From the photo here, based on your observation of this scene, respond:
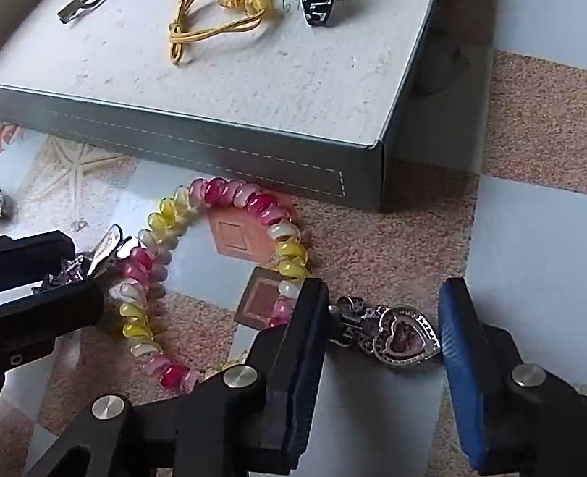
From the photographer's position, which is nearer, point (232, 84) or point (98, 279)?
point (98, 279)

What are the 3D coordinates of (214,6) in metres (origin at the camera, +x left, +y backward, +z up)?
(0.043, -0.197, 0.112)

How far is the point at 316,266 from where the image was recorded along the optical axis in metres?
0.139

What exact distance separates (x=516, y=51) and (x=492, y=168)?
0.064m

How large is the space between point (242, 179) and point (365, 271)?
5.2cm

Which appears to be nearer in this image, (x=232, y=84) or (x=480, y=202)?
(x=480, y=202)

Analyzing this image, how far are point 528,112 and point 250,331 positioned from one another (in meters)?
0.128

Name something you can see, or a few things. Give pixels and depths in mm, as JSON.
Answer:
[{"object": "heart charm", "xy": [394, 332], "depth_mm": 123}]

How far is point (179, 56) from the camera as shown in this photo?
180 millimetres

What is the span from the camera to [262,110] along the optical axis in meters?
0.165

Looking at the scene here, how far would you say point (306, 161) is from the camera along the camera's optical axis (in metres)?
0.124

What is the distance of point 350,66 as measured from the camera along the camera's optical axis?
16.6cm

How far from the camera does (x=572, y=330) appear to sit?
114 mm

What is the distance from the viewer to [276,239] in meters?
0.142

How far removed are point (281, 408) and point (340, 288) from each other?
6.0cm

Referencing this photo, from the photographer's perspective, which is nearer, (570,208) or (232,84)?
(570,208)

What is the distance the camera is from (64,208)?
16.8 cm

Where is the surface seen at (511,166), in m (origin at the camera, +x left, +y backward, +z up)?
(-0.075, -0.140, 0.024)
